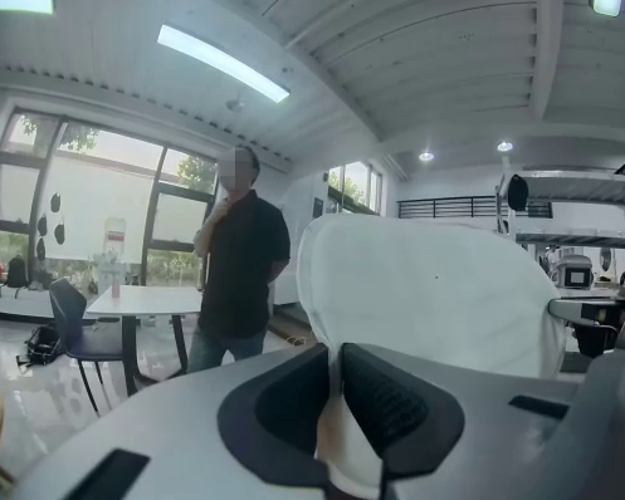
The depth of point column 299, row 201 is 412 cm.
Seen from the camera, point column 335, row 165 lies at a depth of 308 cm.
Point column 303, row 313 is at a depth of 309 cm.
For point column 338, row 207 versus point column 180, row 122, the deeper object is point column 338, row 207.
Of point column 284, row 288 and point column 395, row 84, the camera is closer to point column 395, row 84.
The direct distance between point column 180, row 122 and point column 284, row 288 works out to 308 cm.
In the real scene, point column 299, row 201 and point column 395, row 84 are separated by 292 cm, point to point.
